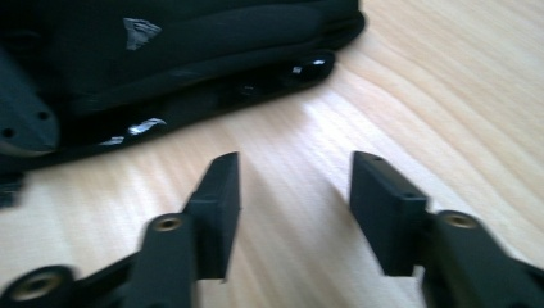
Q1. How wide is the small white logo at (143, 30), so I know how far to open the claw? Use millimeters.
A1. Approximately 12 millimeters

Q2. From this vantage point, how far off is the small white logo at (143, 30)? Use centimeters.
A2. Approximately 11.5 centimeters

